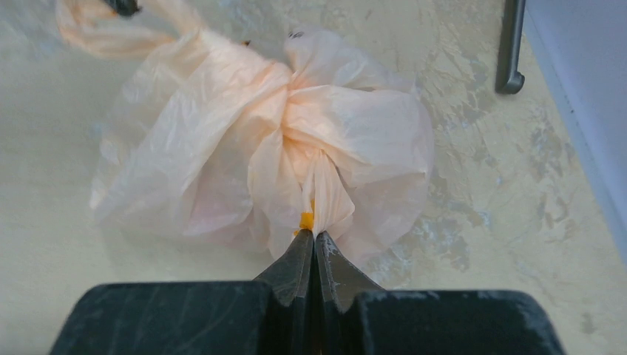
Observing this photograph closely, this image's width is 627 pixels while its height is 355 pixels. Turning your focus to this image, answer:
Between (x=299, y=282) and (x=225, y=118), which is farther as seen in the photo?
(x=225, y=118)

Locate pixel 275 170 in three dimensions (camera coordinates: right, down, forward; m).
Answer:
(-0.021, -0.006, 0.156)

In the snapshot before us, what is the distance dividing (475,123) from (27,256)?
0.497 meters

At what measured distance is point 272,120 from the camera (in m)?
0.157

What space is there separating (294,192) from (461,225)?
0.265m

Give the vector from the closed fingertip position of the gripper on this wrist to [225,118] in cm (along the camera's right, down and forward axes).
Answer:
(-4.5, -5.8, 1.3)

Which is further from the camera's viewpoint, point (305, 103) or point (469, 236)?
point (469, 236)

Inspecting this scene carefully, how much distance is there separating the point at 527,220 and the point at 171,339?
0.420 metres

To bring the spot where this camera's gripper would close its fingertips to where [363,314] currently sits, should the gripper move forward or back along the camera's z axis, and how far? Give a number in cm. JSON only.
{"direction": "back", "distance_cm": 11.6}

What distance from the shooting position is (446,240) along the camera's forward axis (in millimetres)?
352

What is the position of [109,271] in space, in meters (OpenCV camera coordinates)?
(-0.210, 0.089, 0.318)

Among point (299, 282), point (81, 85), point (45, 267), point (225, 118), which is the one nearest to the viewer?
point (299, 282)

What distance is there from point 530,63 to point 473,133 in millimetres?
125

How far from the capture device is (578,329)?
35.0 centimetres

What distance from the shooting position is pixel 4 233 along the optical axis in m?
0.315

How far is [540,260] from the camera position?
14.10 inches

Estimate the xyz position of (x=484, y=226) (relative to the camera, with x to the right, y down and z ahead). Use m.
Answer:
(0.186, 0.050, 0.359)

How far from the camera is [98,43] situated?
0.614 ft

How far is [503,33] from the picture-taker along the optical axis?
1.289 feet

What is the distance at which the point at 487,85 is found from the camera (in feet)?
1.267

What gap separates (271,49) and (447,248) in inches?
11.80

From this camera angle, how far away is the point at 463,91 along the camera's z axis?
0.382 meters

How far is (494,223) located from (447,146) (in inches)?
4.01

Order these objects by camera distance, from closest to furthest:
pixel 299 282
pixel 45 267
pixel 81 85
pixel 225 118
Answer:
pixel 299 282 < pixel 225 118 < pixel 45 267 < pixel 81 85

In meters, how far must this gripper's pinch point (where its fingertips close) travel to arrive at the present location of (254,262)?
0.203

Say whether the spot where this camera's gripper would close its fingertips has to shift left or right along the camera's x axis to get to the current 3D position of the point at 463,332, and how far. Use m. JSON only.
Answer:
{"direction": "right", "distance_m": 0.016}

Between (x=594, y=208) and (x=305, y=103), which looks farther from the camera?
(x=594, y=208)
